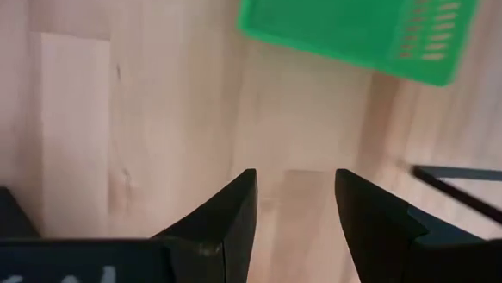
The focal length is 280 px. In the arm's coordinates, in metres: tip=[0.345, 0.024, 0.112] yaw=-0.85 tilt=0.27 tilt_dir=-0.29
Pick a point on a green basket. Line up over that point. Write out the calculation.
Green basket: at (385, 22)
Spot straight below the gripper: (252, 121)
Gap right in the image ~ 0.110 m
Gap up in the image ~ 0.080 m
Image right, in the arm's axes = (cos(yaw), sin(yaw)) = (cos(-0.85), sin(-0.85)) = (0.660, -0.751)
Image up, in the arm's axes = (-sin(yaw), cos(yaw)) = (0.751, 0.660)
Move = gap right * image right + gap up * image up = 0.110 * (0.660, -0.751) + 0.080 * (0.751, 0.660) = (0.133, -0.030) m
Goal = tip + move = (0.345, 0.024) + (0.133, -0.030) = (0.478, -0.006) m
Length of the move = sqrt(0.133**2 + (-0.030)**2) = 0.136 m
Lined up before the move (within 0.02 m)? 0.136 >= 0.02, so no
